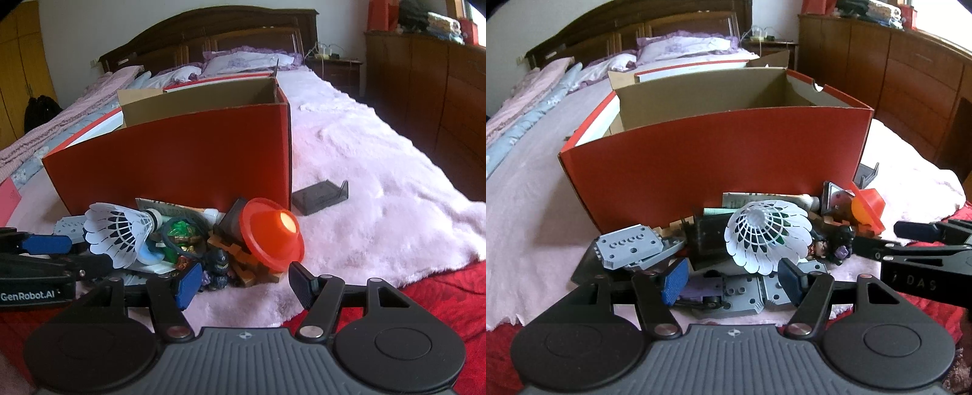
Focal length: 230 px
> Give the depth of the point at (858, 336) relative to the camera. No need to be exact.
5cm.
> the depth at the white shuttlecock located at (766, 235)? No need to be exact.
19cm.
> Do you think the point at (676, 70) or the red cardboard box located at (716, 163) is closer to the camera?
The red cardboard box located at (716, 163).
